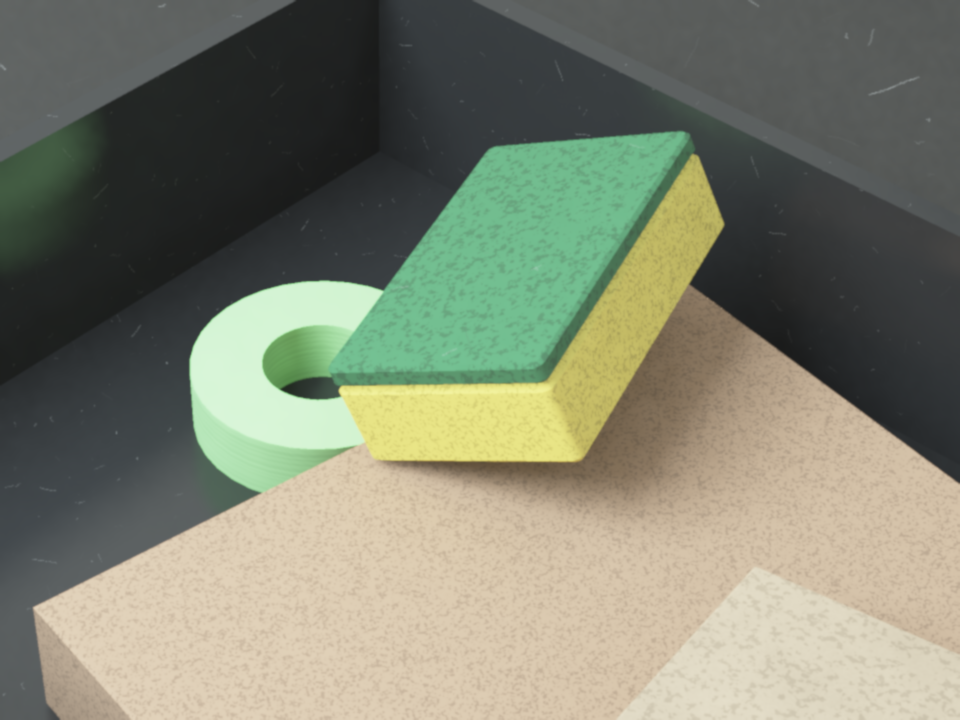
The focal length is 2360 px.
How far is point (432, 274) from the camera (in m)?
0.60
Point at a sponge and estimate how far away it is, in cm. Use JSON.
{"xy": [530, 301], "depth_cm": 56.7}
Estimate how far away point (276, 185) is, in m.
0.72
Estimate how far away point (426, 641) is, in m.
0.55
